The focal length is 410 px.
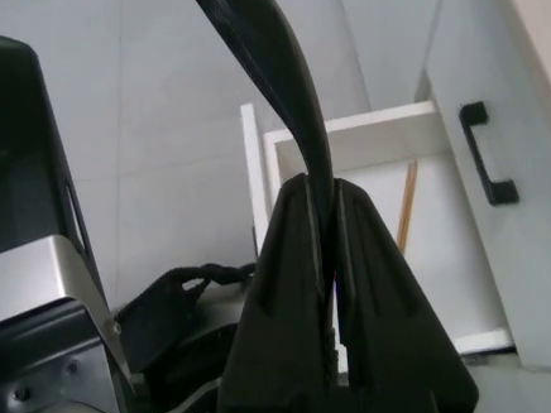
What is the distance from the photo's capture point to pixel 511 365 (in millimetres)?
383

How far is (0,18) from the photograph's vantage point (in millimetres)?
1621

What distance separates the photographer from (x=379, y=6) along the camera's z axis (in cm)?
71.0

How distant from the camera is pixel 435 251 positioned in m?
0.616

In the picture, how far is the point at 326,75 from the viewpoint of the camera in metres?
1.182

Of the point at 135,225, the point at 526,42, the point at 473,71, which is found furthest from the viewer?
the point at 135,225

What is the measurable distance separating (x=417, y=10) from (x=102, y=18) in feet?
4.423

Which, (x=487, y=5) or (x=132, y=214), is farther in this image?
(x=132, y=214)

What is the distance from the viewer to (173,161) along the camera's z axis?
1237 mm

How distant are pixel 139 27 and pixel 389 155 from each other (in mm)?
1169

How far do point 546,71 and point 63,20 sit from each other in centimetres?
170.9

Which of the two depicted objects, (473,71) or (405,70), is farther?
(405,70)

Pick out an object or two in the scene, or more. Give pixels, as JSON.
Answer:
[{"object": "black spoon", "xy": [268, 65]}]

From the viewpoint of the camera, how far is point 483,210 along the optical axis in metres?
0.392

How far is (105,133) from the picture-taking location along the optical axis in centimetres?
133.4

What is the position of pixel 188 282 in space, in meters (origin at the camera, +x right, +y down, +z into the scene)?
(-0.173, 0.152, 0.849)

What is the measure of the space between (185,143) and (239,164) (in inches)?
7.63

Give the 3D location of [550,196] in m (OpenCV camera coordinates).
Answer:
(0.176, -0.007, 0.258)
